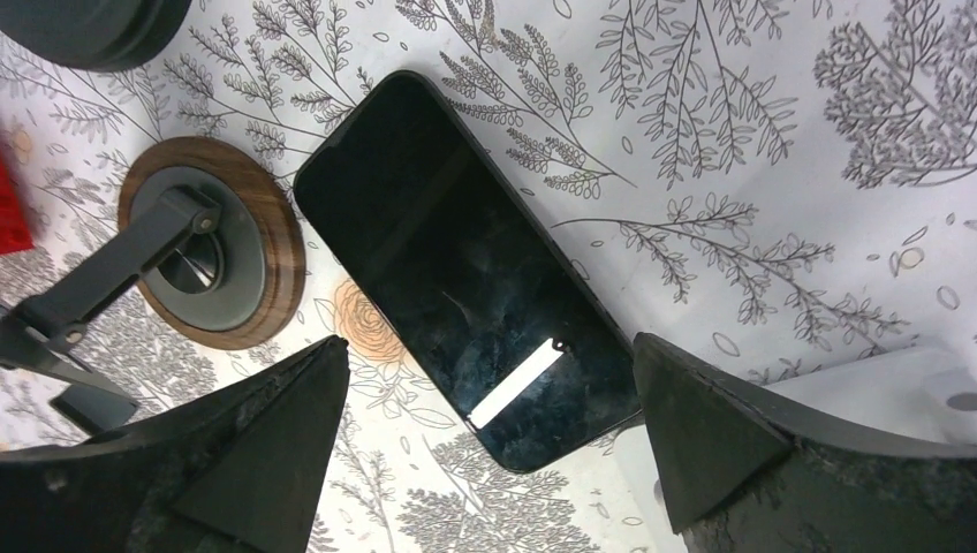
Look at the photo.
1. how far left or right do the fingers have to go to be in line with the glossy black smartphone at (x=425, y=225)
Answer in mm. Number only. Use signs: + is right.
-24
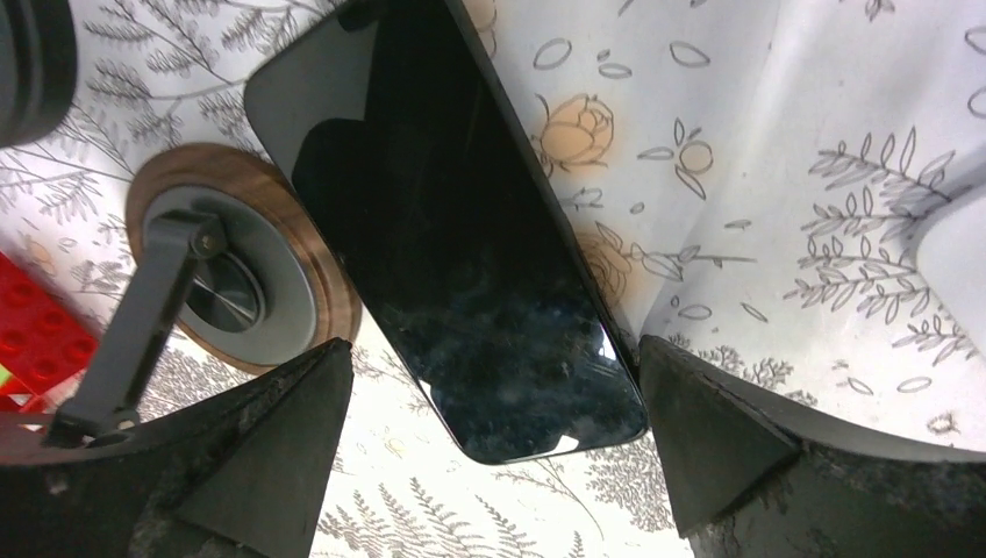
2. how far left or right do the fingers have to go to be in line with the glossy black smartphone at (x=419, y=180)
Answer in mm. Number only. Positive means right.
-20
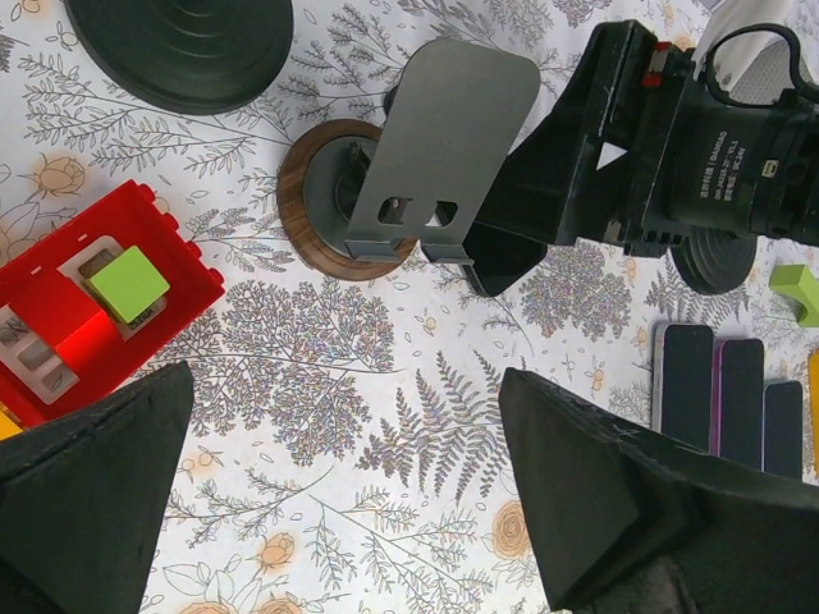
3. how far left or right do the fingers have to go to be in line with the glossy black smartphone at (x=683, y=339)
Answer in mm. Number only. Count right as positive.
279
